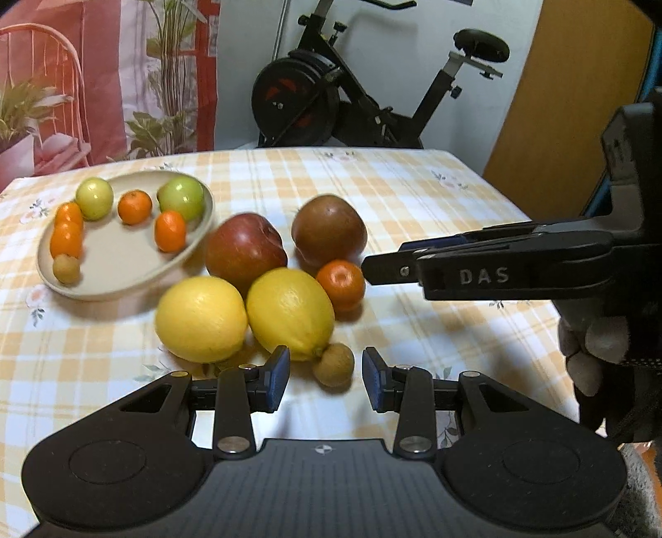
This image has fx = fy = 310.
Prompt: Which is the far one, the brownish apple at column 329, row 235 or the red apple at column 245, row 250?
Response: the brownish apple

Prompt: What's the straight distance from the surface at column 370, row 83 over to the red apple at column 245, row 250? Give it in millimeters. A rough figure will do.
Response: about 1436 millimetres

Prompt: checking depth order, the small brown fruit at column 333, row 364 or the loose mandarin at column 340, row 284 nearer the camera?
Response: the small brown fruit

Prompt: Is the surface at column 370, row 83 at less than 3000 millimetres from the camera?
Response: yes

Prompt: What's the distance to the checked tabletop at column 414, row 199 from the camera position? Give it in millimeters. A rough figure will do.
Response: about 396 millimetres

